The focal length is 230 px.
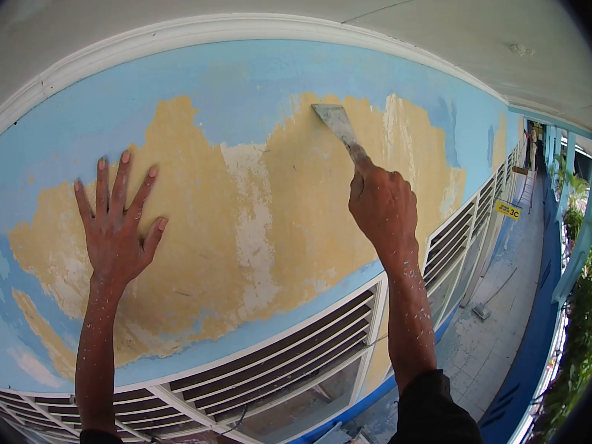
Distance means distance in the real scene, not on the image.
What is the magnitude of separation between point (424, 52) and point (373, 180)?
0.525m

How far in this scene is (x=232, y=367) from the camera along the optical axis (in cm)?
50.0

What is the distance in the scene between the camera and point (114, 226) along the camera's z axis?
0.234 metres

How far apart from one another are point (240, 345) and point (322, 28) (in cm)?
67.6

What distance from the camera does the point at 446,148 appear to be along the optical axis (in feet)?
2.226

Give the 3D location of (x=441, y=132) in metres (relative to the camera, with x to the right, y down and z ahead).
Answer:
(0.512, -0.302, 0.626)

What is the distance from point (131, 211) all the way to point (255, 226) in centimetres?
20.0

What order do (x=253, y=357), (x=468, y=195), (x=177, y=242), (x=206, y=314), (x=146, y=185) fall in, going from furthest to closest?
1. (x=468, y=195)
2. (x=253, y=357)
3. (x=206, y=314)
4. (x=177, y=242)
5. (x=146, y=185)

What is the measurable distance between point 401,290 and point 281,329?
35.4 centimetres

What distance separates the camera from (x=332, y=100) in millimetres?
368

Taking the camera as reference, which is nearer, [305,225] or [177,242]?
[177,242]

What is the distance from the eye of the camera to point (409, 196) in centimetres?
26.7

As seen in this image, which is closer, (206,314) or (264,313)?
(206,314)

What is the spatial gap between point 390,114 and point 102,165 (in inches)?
22.42

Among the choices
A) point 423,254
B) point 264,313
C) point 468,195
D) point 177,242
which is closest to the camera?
point 177,242

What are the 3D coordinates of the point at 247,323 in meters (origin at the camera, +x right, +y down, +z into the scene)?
(-0.102, 0.220, 0.448)

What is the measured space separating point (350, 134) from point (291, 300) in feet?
1.189

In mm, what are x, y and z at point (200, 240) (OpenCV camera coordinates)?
(-149, 30, 332)

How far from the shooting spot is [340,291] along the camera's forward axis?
573 mm

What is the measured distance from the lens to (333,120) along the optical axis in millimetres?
354

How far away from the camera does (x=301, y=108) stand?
1.127ft

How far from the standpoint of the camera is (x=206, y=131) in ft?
0.925

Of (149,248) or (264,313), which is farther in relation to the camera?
(264,313)
